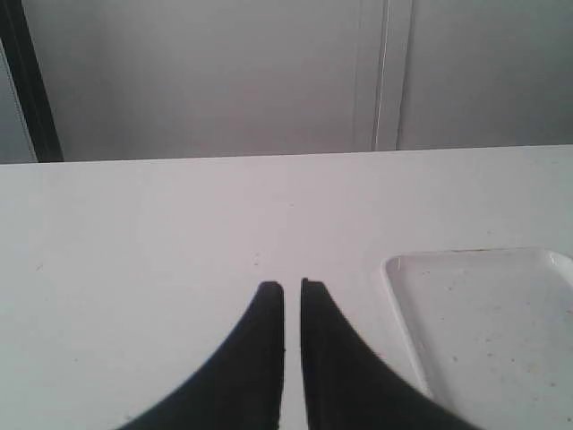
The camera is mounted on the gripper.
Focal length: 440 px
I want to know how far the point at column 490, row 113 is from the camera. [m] 0.875 m.
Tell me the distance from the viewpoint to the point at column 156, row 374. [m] 0.317 m.
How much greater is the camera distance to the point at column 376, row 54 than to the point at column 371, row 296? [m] 0.433 m.
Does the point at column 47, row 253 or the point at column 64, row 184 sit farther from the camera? The point at column 64, row 184.
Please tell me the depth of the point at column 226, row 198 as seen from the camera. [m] 0.527 m.
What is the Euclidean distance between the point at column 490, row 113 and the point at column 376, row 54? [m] 0.262 m.
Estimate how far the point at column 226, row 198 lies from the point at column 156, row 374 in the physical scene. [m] 0.245 m.
